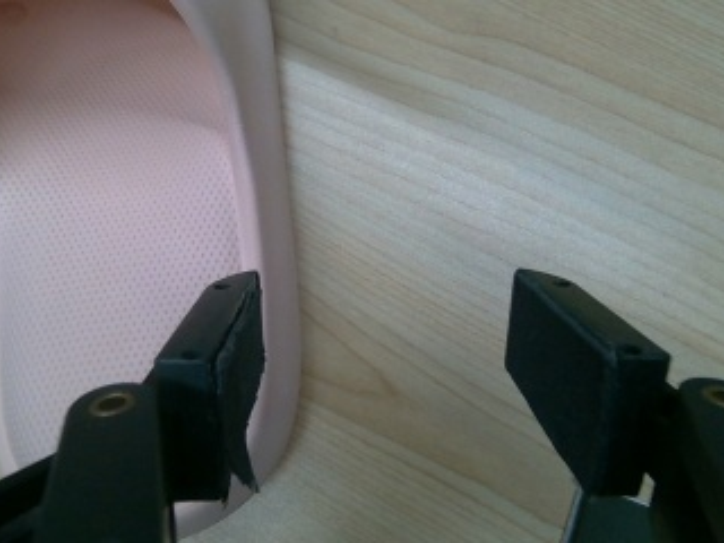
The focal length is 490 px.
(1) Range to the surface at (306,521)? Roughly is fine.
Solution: 14 cm
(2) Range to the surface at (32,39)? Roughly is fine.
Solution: 16 cm
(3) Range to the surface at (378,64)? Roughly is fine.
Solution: 18 cm
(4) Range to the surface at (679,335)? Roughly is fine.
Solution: 15 cm
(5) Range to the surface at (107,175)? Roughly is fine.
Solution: 14 cm
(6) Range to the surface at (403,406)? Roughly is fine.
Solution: 15 cm
